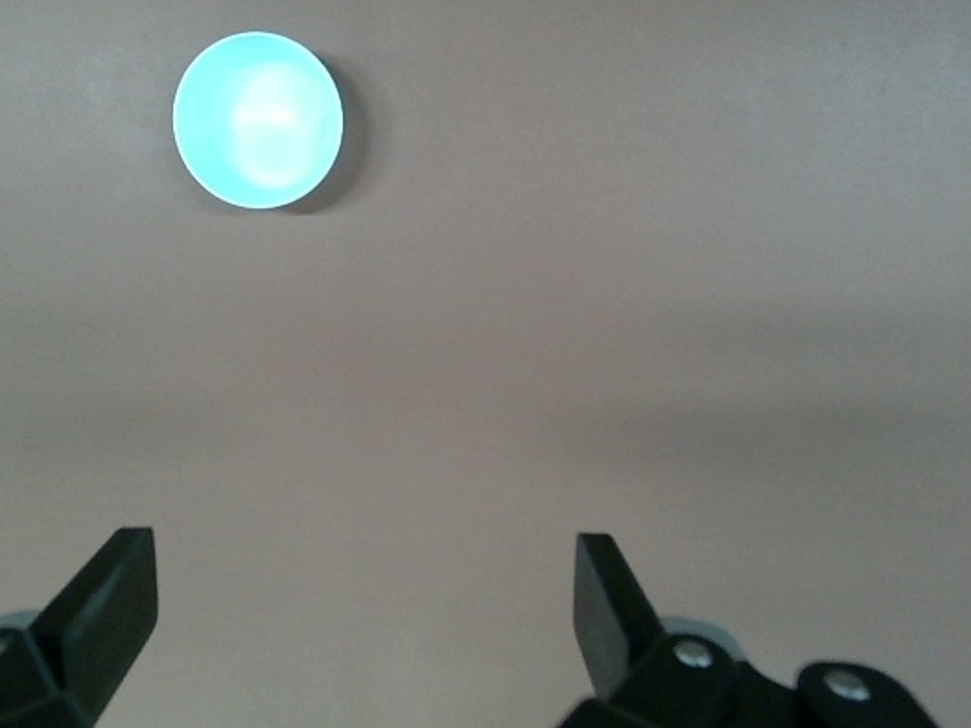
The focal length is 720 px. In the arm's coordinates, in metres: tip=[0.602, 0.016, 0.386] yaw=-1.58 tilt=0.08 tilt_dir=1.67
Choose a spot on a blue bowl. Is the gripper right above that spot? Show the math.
Blue bowl: at (258, 126)
Spot straight below the gripper: (442, 303)
Offset right in the picture ~ -0.135 m
Offset up in the picture ~ 0.135 m
Picture right, in the arm's axes = (cos(yaw), sin(yaw)) = (cos(-1.58), sin(-1.58)) = (-0.009, -1.000)
Picture up, in the arm's axes = (-sin(yaw), cos(yaw)) = (1.000, -0.009)
Move = offset right * picture right + offset up * picture up = -0.135 * (-0.009, -1.000) + 0.135 * (1.000, -0.009) = (0.136, 0.134) m
Goal = tip + move = (0.602, 0.016) + (0.136, 0.134) = (0.738, 0.150) m
Distance to move = sqrt(0.136**2 + 0.134**2) = 0.191 m
Lined up (within 0.02 m)? 0.191 >= 0.02, so no
